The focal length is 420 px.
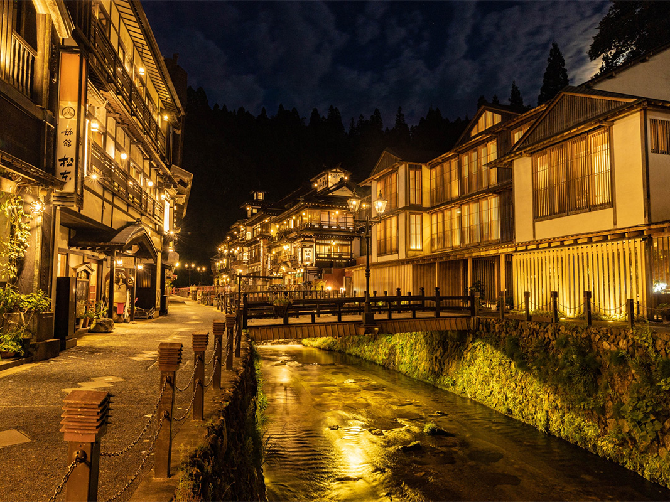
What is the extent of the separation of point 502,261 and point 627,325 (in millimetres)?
7210

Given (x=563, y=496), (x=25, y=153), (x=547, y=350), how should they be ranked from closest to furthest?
(x=563, y=496)
(x=25, y=153)
(x=547, y=350)

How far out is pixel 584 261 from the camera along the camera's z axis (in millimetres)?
14777

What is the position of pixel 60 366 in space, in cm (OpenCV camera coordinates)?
(-642, 271, 988)

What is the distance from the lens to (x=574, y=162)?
16.5 metres

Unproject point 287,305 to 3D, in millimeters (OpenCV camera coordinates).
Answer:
(-1726, 2020, 15453)

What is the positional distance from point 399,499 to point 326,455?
8.36 ft

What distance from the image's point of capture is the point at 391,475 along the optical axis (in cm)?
1014

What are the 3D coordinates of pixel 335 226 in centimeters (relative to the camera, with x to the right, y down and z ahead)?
(8, -273, 4622)

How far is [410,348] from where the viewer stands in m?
21.4

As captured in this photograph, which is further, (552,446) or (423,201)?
(423,201)

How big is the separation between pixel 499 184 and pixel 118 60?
19403 mm

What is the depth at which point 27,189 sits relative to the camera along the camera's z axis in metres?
10.7

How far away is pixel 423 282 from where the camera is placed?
25783 millimetres

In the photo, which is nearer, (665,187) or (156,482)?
(156,482)

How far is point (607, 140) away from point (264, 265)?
49.2 meters

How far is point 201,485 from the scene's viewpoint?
4418 mm

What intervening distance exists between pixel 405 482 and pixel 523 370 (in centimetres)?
638

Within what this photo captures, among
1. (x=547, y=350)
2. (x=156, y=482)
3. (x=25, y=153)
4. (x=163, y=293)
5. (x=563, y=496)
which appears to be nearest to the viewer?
(x=156, y=482)

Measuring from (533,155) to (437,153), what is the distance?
12576 mm

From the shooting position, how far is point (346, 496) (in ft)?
30.2

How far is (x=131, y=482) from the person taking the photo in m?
4.01

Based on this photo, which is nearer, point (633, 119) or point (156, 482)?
point (156, 482)
